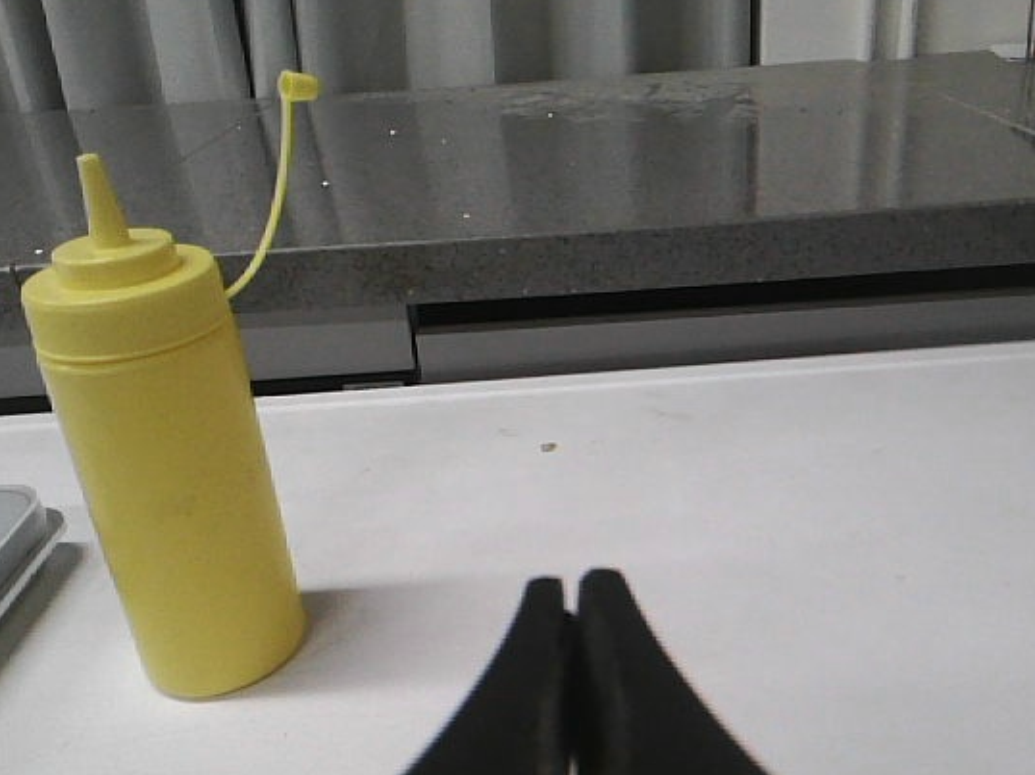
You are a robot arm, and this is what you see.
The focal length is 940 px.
length the bottle please
I need it in mm. Digits only.
=> 201
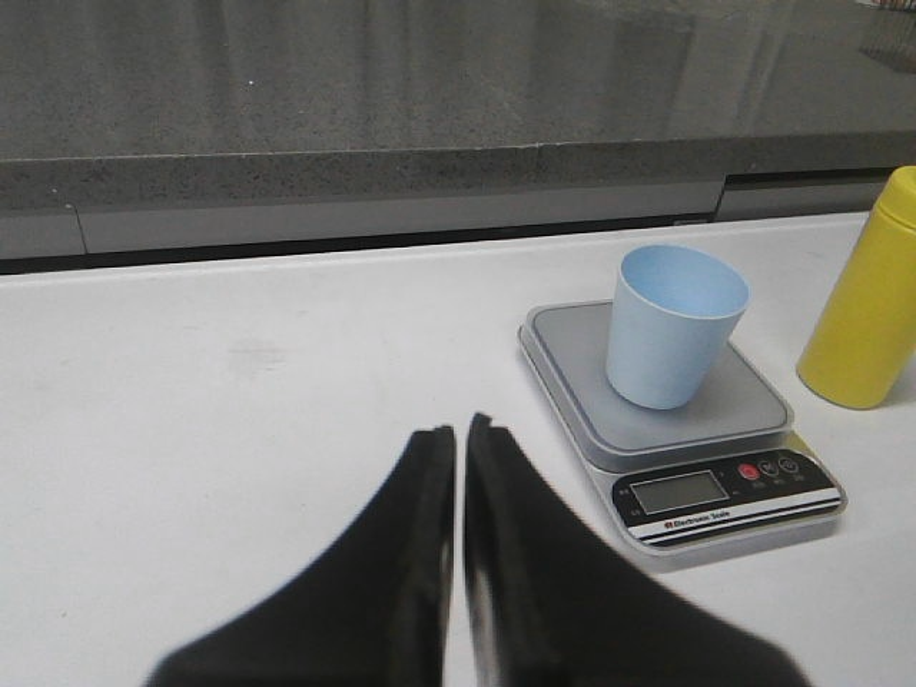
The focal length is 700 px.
length the cup near <681, 299> please
I need it in mm. Digits only.
=> 102
